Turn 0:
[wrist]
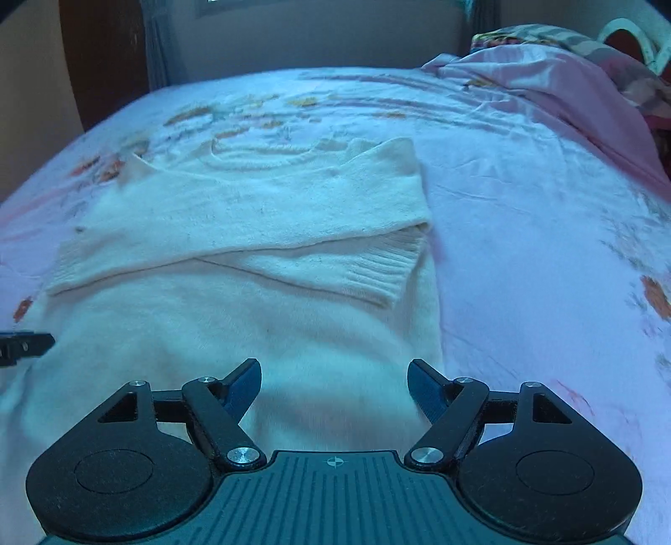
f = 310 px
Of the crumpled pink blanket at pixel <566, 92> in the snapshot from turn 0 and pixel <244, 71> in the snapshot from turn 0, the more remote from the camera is pixel <244, 71> in the snapshot from turn 0.
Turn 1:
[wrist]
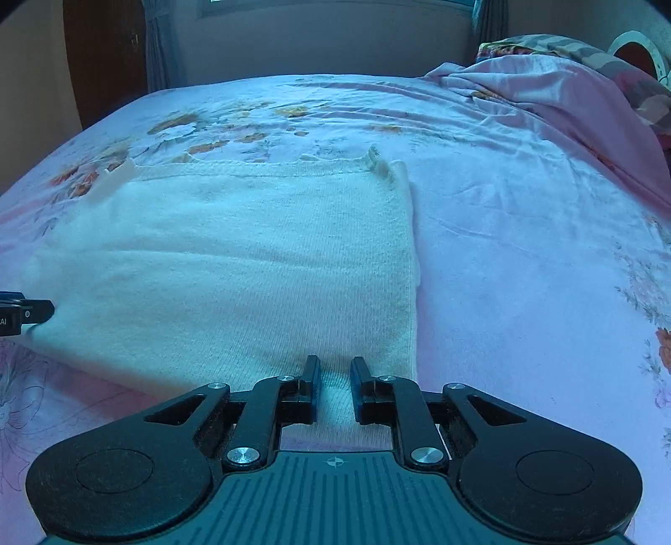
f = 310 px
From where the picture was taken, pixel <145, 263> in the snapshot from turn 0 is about 22.2 centimetres away.
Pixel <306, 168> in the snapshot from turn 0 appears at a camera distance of 32.8 centimetres.
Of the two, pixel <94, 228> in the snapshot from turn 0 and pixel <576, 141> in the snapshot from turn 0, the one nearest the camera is pixel <94, 228> in the snapshot from turn 0.
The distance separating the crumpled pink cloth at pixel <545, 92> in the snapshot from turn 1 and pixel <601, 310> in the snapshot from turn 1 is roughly 57.4 centimetres.
